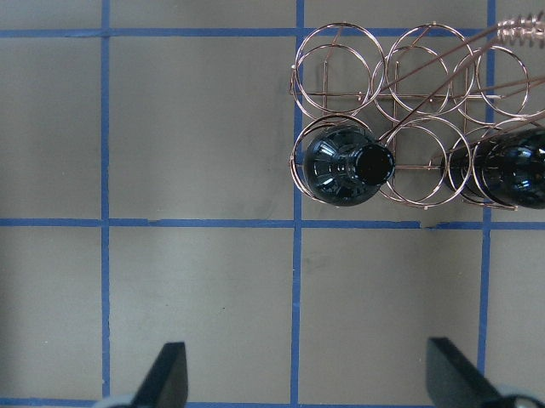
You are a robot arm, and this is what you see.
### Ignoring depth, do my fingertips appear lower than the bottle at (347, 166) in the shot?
Yes.

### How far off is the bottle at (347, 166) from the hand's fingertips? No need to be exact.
The gap is 13 cm.

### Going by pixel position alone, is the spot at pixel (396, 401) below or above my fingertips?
The spot at pixel (396, 401) appears below the fingertips in the picture.

